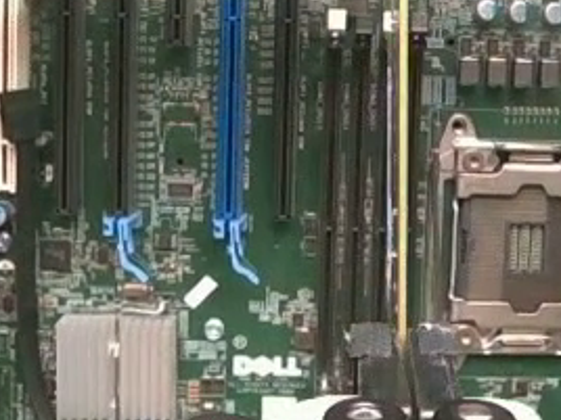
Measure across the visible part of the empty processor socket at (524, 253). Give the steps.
Physical size ≈ 8.5 cm
Edges: (521, 354), (528, 141)
Apparent size = √((528 - 521)² + (354 - 141)²) = 213 px
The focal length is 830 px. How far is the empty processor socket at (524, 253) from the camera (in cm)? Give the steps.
Depth = focal length · physical size / apparent size = 830 · 8.5 / 213 = 33.1 cm
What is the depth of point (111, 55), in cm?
31.1
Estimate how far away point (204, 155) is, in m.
0.319
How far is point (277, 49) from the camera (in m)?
0.309
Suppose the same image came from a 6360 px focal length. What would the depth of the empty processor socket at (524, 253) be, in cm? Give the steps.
Depth = focal length · physical size / apparent size = 6360 · 8.5 / 213 = 253.8 cm
